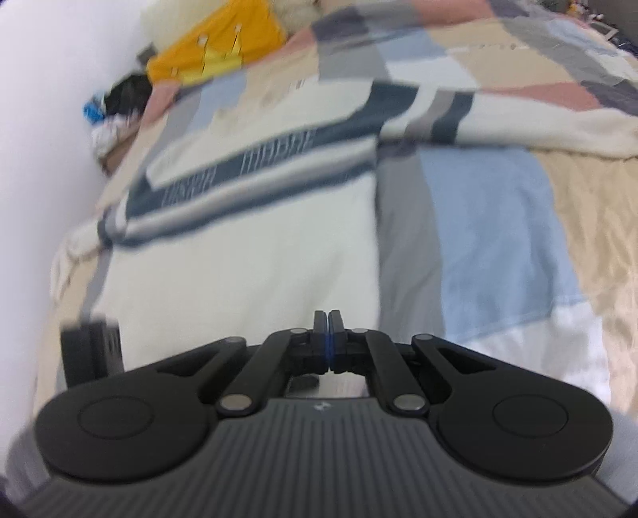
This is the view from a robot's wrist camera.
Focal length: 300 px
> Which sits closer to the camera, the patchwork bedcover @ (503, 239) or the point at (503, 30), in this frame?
The patchwork bedcover @ (503, 239) sits closer.
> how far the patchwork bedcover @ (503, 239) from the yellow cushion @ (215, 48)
Just about 1173mm.
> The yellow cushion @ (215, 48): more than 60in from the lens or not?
No.
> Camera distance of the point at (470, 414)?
Roughly 48mm from the viewpoint.
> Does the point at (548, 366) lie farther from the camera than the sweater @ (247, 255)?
No.
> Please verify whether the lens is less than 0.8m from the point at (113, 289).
Yes.
